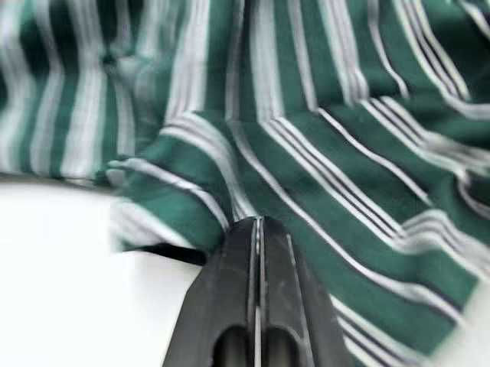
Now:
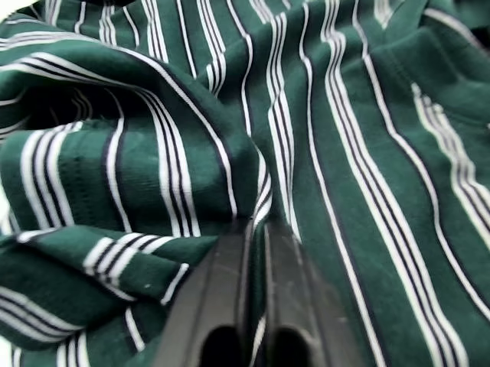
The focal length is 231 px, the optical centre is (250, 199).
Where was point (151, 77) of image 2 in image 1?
moved
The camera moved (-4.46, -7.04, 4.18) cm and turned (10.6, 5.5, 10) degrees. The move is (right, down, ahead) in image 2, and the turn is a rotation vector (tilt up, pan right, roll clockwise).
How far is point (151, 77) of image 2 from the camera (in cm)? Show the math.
Same point in image 1: it moved, so can't triangulate
Estimated depth ≈ 8.1 cm
